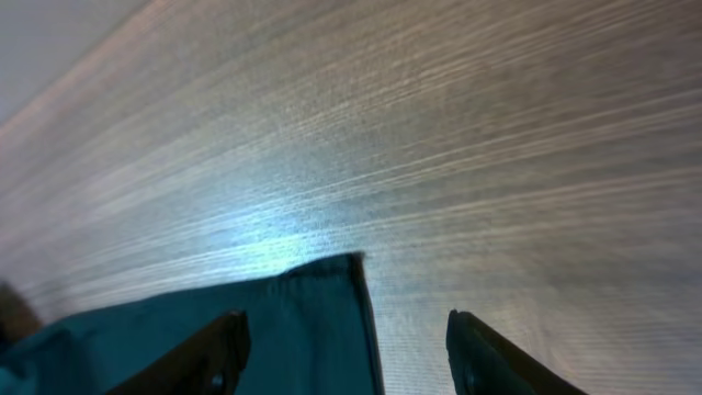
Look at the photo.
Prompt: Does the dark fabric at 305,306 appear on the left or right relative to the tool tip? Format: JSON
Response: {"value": "left"}

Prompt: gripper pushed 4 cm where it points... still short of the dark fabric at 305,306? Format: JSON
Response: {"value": true}

